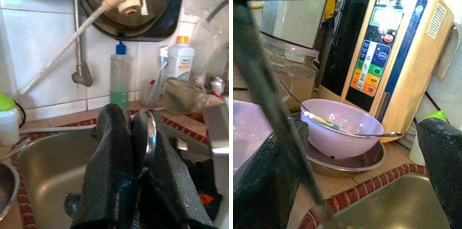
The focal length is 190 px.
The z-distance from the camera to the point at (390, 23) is 0.35 meters.
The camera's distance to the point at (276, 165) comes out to 0.06 meters.
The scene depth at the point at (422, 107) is 0.47 meters.
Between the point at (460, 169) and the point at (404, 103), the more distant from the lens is the point at (404, 103).
